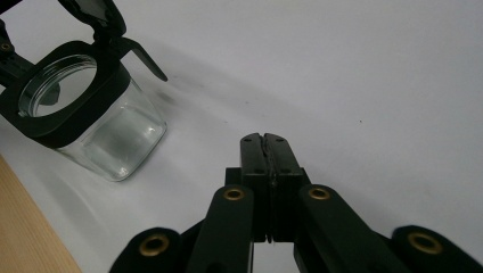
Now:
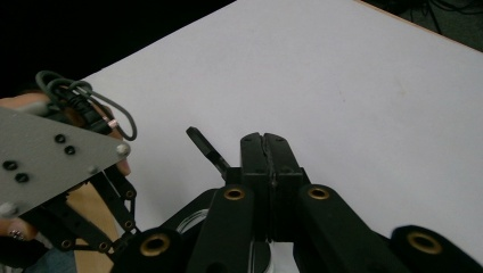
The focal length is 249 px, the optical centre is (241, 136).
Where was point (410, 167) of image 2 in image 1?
[280, 17]
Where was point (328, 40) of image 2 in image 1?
out of view
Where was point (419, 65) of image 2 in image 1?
out of view
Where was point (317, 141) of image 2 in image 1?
[198, 23]
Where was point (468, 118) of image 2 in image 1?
out of view
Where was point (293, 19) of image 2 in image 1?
out of view
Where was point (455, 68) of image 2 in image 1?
out of view
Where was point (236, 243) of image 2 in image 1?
on the gripper
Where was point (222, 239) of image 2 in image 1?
on the gripper
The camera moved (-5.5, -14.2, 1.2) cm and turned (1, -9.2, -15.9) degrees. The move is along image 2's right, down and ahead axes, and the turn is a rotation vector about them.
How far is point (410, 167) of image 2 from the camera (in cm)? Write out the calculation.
In image 1: (280, 17)
Lens distortion: small
With the camera's turn undone = (280, 17) rotated by (-1, 9.2, 15.9) degrees = (354, 38)
Parallax in y = 38 - 167 = -129 px
Pixels from centre = 38 - 136 = -98 px
Depth = (focal length × move down - pixels from centre × move ahead) / parallax = (249 × (-14.2) - (-98) × 1.2) / (-129) = (-3535.8 - (-117.6)) / (-129) = -3418.2 / (-129) = 26.5 cm
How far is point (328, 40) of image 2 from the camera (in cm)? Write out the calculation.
In image 1: out of view, so can't triangulate
Depth ≈ 39.4 cm
